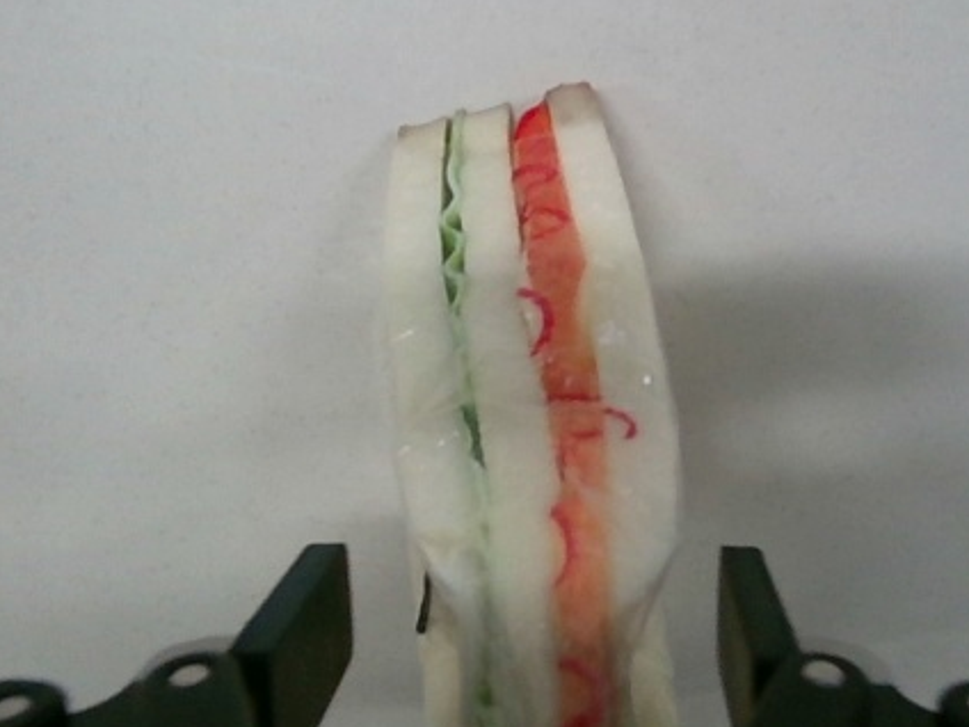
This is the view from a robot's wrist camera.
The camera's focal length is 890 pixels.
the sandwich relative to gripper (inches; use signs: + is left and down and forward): (0, -1, -1)
